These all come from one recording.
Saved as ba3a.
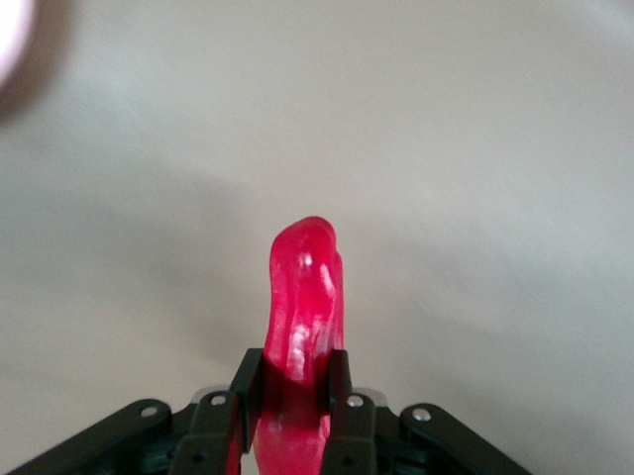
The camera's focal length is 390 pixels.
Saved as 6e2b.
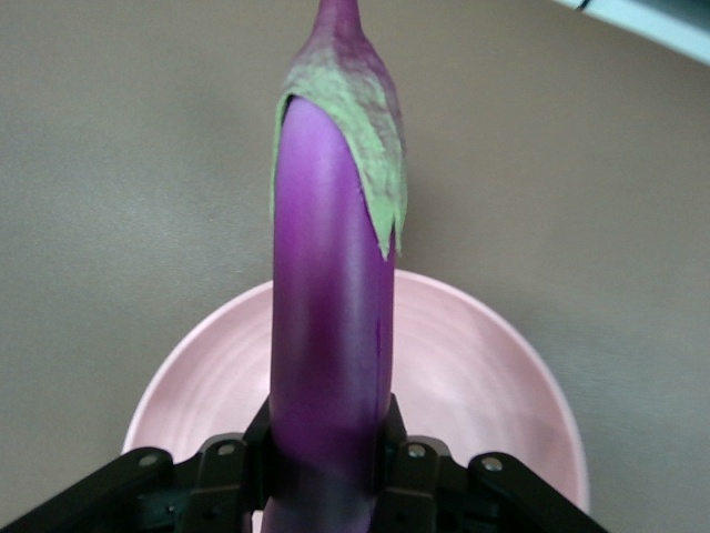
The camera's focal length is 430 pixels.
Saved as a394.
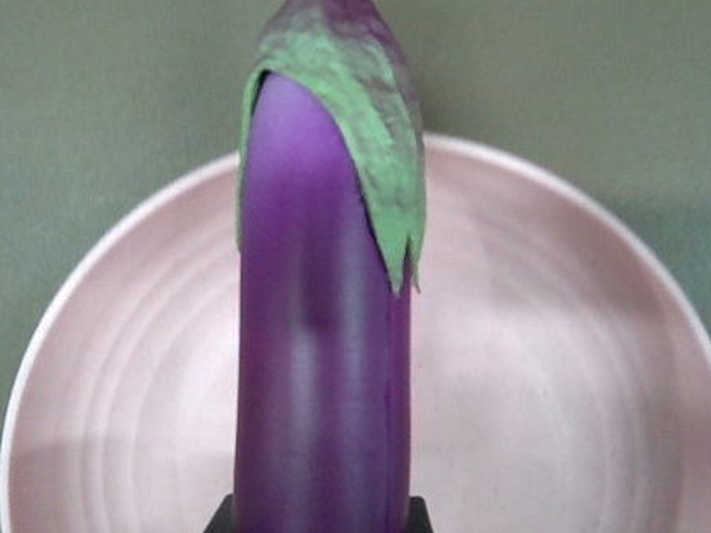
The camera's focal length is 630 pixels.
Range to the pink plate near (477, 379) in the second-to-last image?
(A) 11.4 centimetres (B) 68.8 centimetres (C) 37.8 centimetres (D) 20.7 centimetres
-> (D)
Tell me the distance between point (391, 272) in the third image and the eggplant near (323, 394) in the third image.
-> 2.3 centimetres.
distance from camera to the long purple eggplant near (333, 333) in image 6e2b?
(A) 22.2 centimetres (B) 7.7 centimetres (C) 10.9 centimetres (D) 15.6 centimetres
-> (C)
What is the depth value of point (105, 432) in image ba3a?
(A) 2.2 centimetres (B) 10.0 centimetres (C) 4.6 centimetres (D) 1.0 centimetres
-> (B)
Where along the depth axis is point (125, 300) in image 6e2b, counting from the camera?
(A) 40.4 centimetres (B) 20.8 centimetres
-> (B)
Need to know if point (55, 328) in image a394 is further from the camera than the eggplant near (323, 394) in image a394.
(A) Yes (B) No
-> (A)
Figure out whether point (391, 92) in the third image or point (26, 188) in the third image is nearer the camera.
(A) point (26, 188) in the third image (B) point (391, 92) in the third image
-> (B)
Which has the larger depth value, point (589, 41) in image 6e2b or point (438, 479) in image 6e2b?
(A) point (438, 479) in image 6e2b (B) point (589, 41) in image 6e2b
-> (B)
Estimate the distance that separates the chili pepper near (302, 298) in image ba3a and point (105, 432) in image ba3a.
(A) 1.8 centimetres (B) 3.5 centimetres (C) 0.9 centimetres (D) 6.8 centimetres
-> (D)
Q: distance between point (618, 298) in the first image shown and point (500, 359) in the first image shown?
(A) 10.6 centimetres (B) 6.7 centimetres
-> (A)
